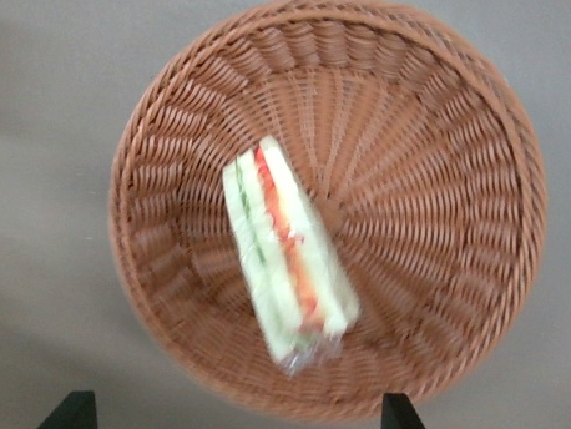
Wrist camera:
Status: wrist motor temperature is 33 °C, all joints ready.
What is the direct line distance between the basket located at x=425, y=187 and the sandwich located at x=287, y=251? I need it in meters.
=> 0.126 meters
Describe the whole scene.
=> A round brown woven basket sits on a plain grey surface, seen from above. Inside it lies a sandwich in clear wrap, with white bread and red and green filling. Two dark gripper tips show at the bottom edge.
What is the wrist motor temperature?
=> The wrist motor temperature is 33 °C.
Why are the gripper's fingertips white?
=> The gripper's fingertips at the bottom edge are black, not white.
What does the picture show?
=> It shows a wrapped sandwich lying in a round brown wicker basket on a grey surface.
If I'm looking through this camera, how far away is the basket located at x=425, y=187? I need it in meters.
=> 0.354 meters
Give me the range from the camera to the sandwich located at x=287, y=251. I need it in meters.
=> 0.290 meters
